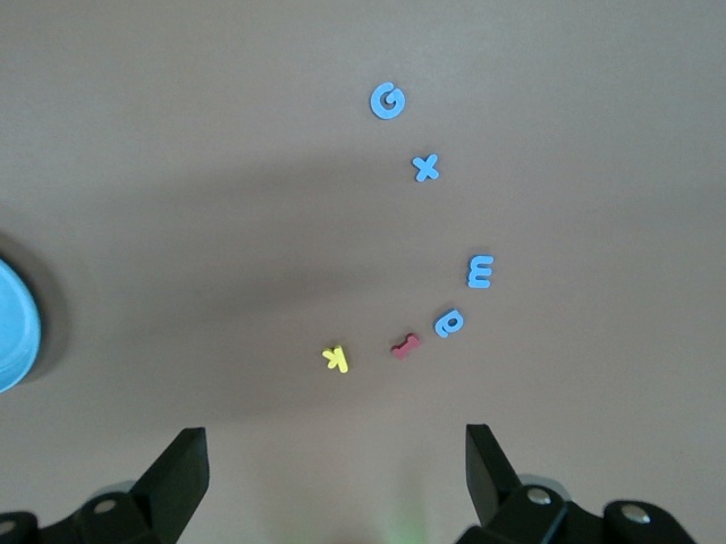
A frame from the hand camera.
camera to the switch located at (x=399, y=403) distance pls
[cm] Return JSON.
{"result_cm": null}
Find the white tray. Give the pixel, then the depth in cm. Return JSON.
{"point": null, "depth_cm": null}
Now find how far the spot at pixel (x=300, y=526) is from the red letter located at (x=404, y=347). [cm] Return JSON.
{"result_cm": 31.6}
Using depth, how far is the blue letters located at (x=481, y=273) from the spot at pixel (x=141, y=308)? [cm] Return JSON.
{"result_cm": 37.8}
